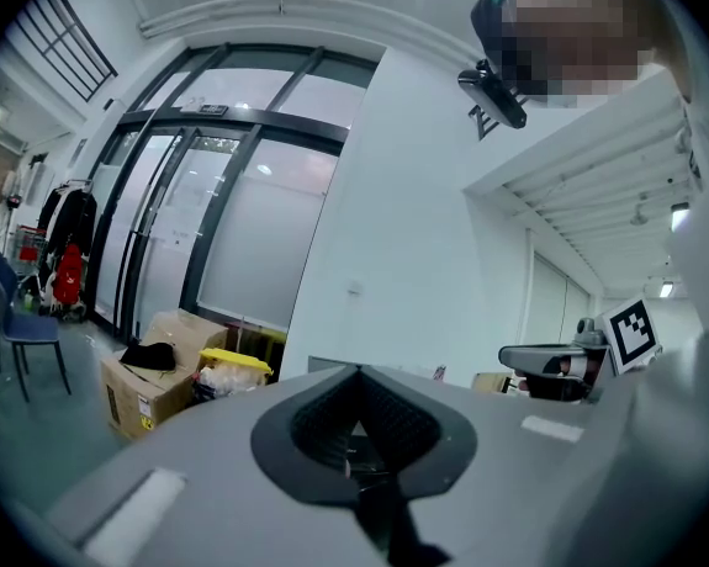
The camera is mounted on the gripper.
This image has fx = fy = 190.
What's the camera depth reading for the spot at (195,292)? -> 1.29 metres
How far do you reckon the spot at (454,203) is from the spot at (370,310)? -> 1.19 metres
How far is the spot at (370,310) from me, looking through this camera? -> 1.29 metres
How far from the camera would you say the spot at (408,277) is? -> 1.35 metres
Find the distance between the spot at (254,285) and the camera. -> 1.43 metres
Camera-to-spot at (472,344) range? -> 1.47 metres
